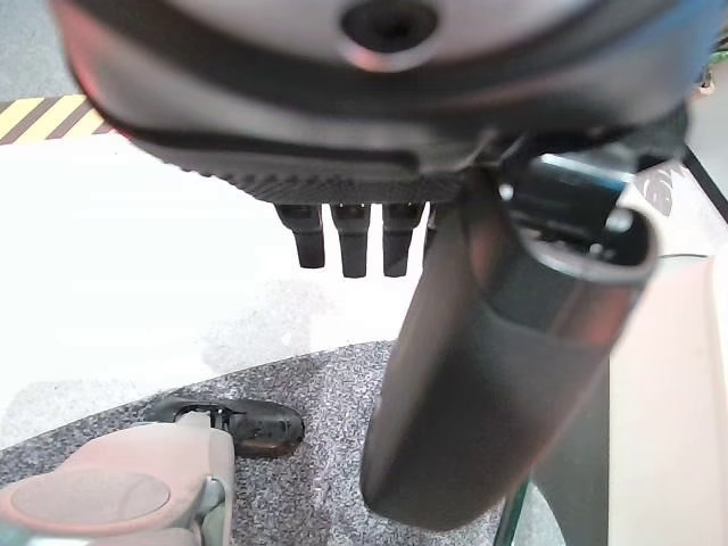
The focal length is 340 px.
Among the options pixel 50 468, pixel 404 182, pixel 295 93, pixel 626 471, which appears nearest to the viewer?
pixel 295 93

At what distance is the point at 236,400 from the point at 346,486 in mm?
203

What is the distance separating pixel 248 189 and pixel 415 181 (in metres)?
0.038

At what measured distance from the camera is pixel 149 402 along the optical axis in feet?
1.518

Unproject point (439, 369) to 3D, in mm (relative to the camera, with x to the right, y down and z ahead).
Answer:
(14, 19, 81)

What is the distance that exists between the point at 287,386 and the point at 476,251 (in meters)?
0.498

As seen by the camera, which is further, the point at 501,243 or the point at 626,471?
the point at 626,471

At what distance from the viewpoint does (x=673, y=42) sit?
0.046 m

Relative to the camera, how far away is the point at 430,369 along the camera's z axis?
84 mm

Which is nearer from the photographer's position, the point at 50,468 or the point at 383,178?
the point at 383,178

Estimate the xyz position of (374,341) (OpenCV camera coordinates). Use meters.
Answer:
(-0.011, 0.090, 0.579)

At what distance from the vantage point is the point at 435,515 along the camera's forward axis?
102 mm

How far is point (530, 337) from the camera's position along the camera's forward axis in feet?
0.221

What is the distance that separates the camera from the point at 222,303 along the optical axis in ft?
1.713

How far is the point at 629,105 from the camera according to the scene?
5.5 cm

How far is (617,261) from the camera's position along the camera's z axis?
0.208 ft

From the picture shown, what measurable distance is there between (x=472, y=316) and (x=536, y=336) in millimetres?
13

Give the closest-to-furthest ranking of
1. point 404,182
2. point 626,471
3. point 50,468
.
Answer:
point 404,182 → point 626,471 → point 50,468

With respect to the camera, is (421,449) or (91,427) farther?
(91,427)

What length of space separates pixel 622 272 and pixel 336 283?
0.542 metres

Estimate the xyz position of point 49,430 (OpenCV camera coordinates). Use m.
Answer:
(-0.410, 0.175, 0.417)

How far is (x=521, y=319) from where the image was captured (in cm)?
6.6

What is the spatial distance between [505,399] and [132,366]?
544 millimetres
